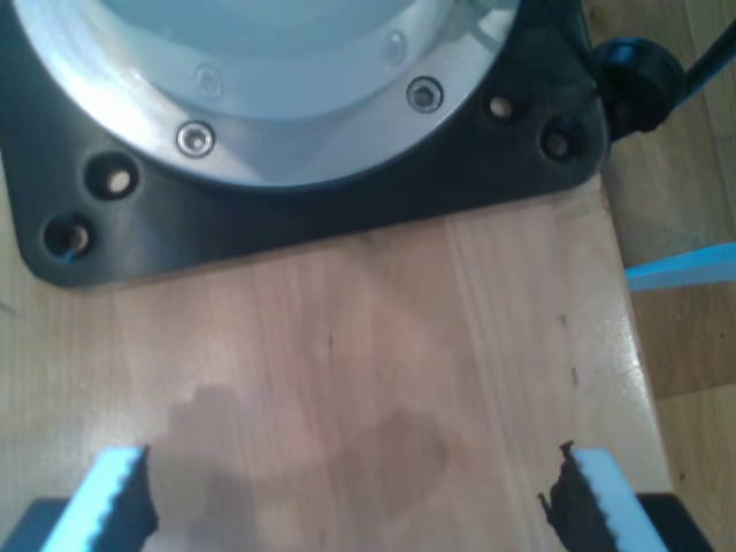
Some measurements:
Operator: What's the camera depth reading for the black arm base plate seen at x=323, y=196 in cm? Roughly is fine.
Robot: Roughly 16 cm.
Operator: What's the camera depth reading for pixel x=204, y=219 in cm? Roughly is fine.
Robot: Roughly 17 cm.
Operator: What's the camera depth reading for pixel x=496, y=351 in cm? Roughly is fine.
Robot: Roughly 18 cm.
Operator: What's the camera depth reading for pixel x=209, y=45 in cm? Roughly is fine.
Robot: Roughly 10 cm.
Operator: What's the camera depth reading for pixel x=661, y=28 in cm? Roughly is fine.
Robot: Roughly 104 cm.
